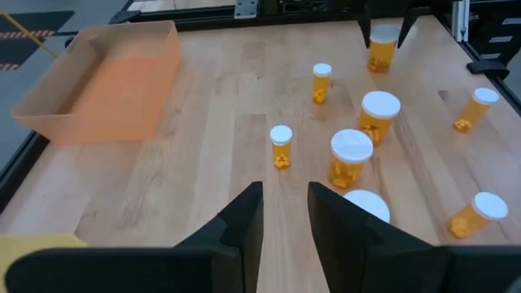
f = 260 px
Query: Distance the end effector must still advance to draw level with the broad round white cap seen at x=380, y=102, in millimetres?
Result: Approximately 231 mm.
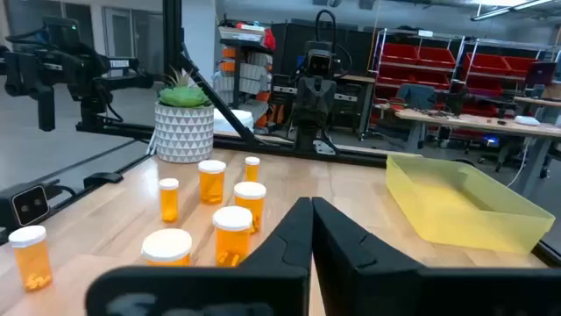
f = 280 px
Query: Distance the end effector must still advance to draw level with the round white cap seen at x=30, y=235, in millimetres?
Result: Approximately 129 mm.
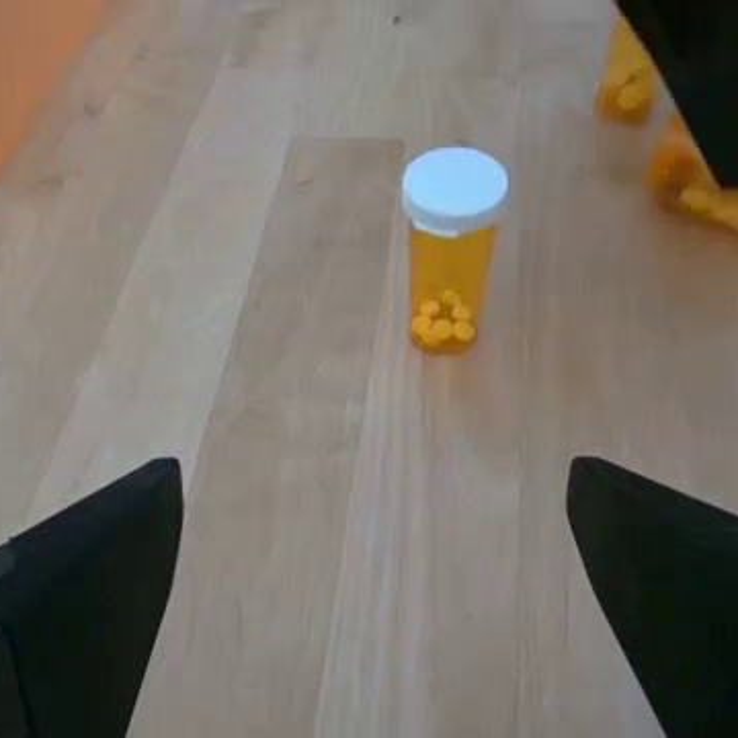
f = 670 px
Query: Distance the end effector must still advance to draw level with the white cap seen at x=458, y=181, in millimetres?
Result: Approximately 77 mm.
